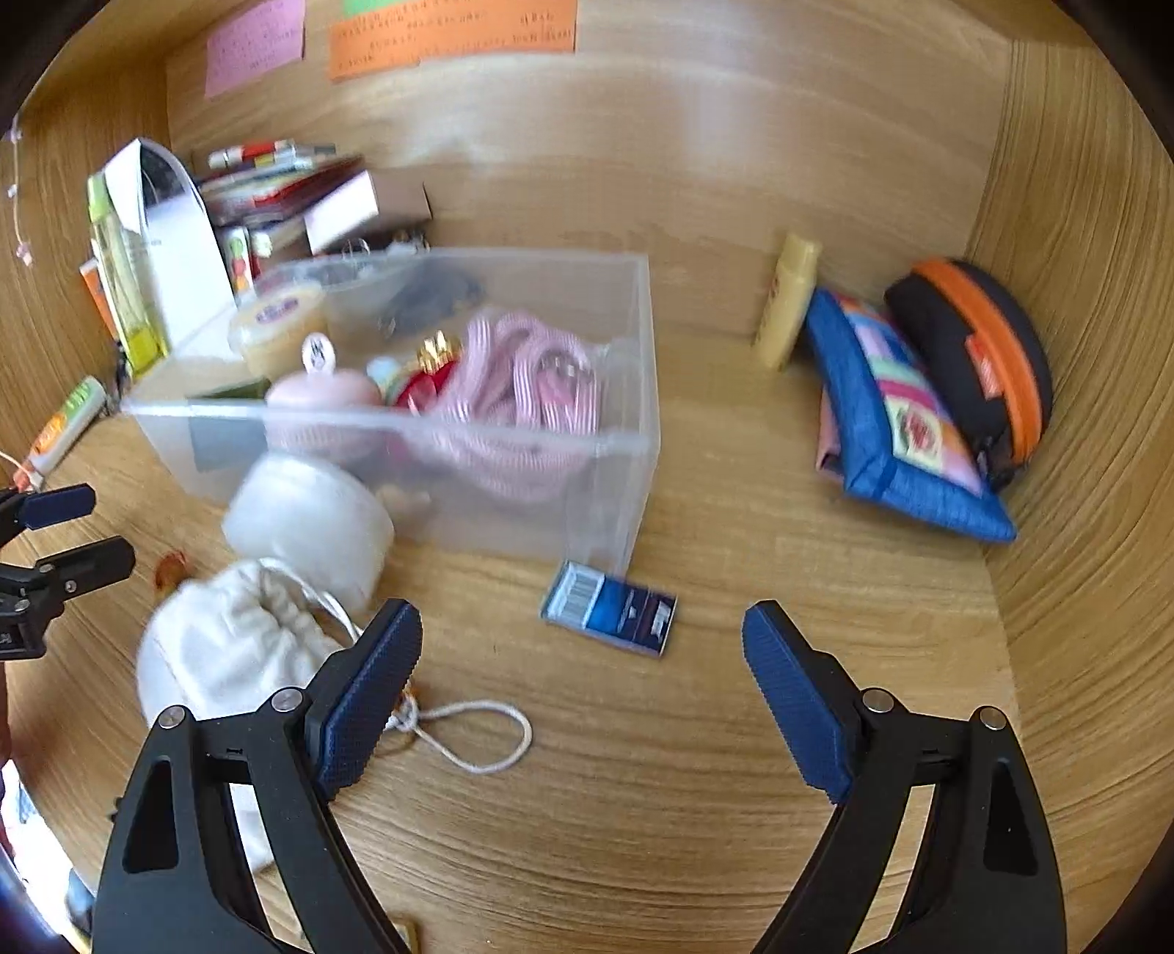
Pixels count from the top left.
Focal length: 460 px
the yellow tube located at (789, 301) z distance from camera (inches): 10.2
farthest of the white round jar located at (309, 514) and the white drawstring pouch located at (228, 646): white round jar
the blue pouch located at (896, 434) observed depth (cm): 17.2
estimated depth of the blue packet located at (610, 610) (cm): 16.6
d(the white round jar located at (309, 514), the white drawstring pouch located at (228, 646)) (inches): 2.1
